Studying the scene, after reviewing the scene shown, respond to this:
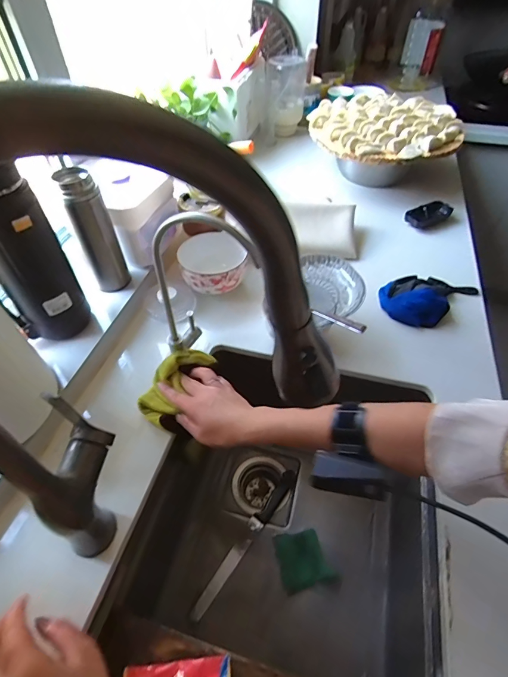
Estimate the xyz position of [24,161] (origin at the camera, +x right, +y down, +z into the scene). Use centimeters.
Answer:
(-41.0, -31.6, 65.8)

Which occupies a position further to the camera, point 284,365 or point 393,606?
point 393,606

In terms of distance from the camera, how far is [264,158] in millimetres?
1130

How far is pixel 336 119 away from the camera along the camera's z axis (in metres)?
0.915

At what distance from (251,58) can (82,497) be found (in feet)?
3.655

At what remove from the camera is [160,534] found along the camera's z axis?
0.626 meters

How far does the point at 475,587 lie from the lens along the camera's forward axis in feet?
1.211

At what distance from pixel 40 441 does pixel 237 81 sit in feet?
3.043

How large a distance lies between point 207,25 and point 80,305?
103.8cm

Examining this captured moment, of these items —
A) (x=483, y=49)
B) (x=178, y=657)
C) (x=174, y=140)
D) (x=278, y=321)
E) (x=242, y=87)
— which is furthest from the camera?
(x=483, y=49)

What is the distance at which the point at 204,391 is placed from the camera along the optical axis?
49.2cm

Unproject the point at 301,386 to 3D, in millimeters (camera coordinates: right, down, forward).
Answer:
(35, 36, 273)

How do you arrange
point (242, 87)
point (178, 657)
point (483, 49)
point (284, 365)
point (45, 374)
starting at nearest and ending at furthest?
point (284, 365), point (178, 657), point (45, 374), point (242, 87), point (483, 49)

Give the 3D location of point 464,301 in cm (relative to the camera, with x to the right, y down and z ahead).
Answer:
(37.8, -6.6, 65.9)

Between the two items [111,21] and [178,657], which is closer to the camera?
[178,657]

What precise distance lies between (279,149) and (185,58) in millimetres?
455

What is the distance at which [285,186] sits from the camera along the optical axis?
3.941 ft

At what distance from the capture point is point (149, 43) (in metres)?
1.213

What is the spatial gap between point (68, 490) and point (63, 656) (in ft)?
0.412

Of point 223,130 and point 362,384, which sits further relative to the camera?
point 223,130

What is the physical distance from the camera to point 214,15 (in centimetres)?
107.5

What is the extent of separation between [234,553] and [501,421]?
1.679 ft

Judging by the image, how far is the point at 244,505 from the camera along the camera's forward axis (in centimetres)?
65.6
